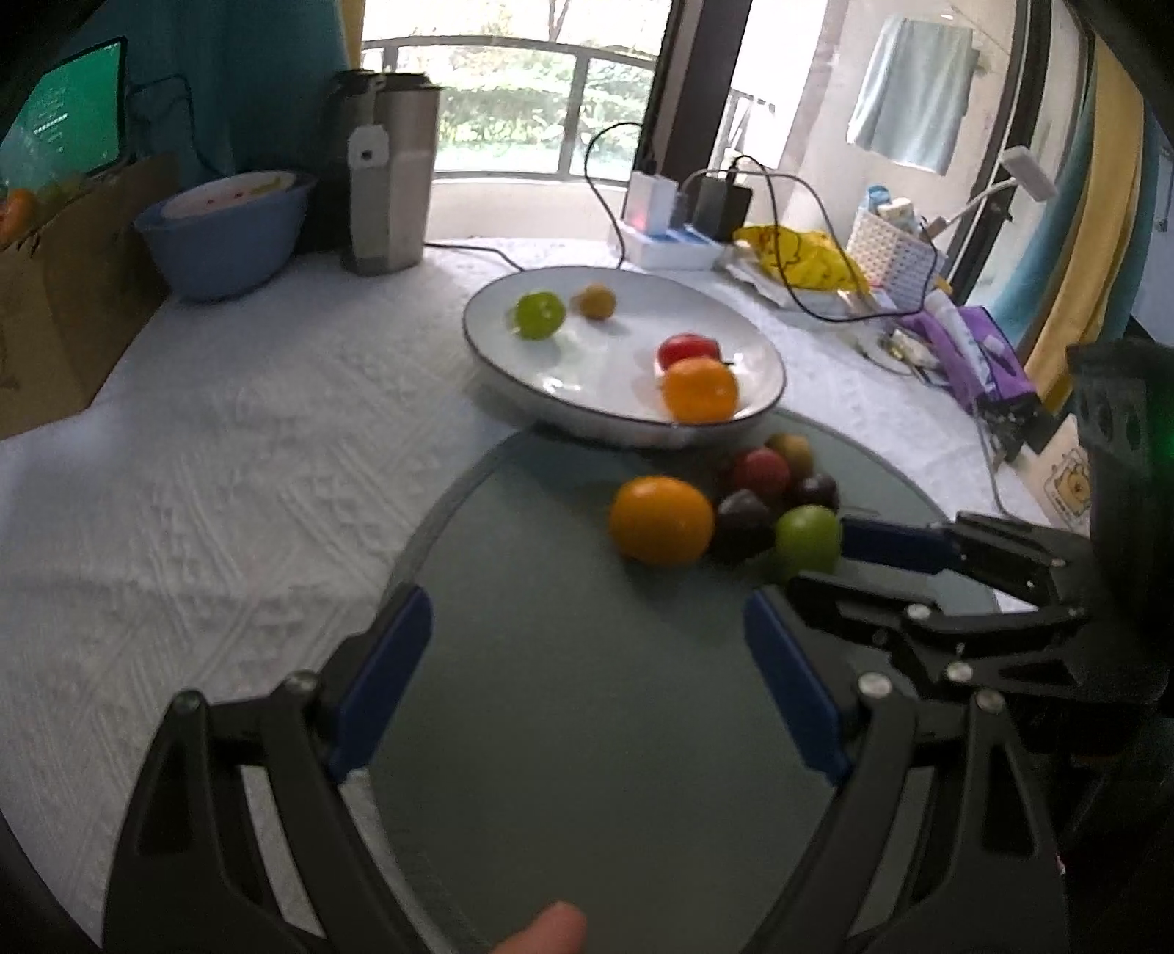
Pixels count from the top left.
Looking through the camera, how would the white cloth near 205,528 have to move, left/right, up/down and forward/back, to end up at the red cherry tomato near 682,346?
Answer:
0.207 m to the right, 0.088 m up, 0.086 m forward
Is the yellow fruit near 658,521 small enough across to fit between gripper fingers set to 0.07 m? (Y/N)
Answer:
Y
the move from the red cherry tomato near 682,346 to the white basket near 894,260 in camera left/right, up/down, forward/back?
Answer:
0.297 m to the right, 0.172 m up, 0.148 m forward
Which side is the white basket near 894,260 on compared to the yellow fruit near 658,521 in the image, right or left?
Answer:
right
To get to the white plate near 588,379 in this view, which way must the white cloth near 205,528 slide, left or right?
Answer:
right
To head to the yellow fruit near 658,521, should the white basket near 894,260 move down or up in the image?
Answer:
down
